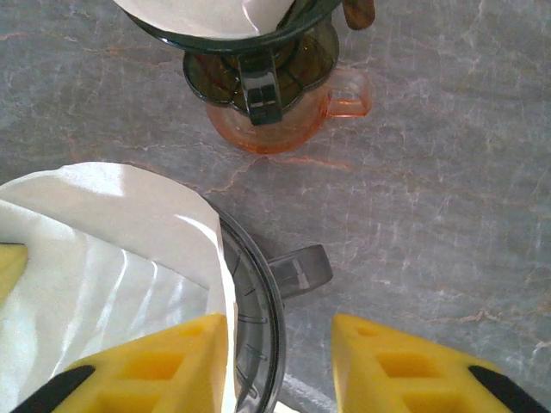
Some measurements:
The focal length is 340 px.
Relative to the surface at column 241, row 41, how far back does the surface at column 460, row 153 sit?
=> 0.159 m
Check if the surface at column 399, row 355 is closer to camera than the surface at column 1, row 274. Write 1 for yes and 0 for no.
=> 1
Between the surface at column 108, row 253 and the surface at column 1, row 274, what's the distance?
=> 0.038 m
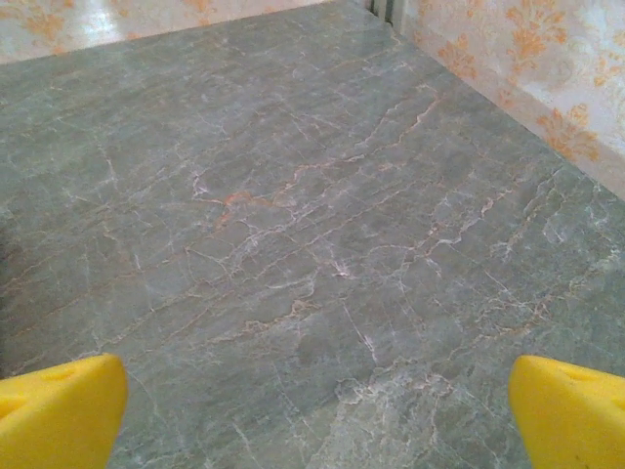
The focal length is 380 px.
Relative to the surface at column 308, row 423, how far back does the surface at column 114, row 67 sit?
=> 0.192 m
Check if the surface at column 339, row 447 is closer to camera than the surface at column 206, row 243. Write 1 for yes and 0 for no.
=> 1
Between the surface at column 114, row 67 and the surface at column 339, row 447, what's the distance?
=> 0.355 m
